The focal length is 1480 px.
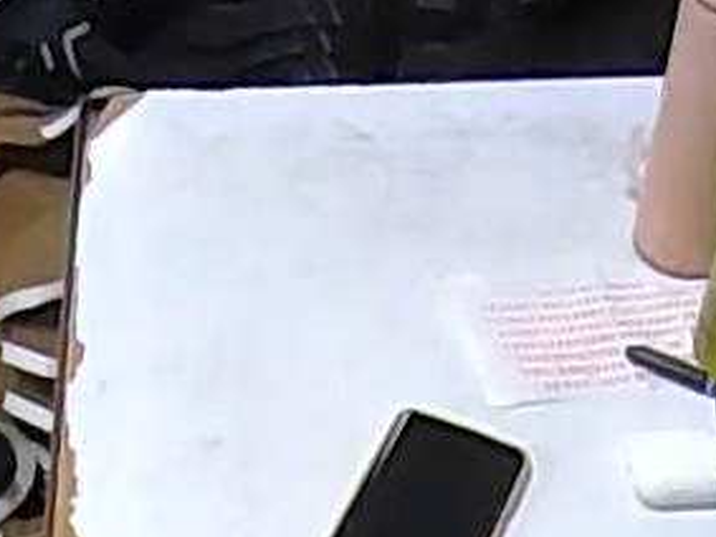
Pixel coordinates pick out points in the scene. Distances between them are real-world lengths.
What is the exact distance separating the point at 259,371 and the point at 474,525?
17.5cm

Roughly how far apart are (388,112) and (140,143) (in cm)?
17.9

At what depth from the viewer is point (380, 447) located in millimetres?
833

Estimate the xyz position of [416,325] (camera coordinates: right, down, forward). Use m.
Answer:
(0.036, 0.035, 0.918)

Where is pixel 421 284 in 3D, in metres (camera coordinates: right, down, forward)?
(0.040, 0.010, 0.946)

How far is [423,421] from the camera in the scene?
84.5 centimetres

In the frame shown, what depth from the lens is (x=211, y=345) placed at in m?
0.90

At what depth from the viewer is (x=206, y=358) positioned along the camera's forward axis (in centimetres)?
89.4

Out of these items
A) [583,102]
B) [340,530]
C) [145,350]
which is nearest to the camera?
[340,530]

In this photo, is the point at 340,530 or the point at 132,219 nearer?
the point at 340,530

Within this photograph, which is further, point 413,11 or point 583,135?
point 413,11

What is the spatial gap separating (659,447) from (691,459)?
0.76 inches

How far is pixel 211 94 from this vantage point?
1.08 meters

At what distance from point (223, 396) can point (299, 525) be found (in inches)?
4.39

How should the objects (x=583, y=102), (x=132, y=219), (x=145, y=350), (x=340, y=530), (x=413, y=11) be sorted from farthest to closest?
(x=413, y=11)
(x=583, y=102)
(x=132, y=219)
(x=145, y=350)
(x=340, y=530)

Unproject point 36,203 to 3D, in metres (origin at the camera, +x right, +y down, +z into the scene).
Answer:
(-0.361, -0.073, 1.676)

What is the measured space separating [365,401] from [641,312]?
7.46 inches

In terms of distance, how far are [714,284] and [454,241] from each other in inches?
6.75

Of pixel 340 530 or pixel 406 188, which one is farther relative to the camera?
pixel 406 188

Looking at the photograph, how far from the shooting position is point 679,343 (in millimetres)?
905

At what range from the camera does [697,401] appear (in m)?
0.87

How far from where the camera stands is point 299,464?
32.41 inches

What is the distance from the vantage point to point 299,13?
69.17 inches
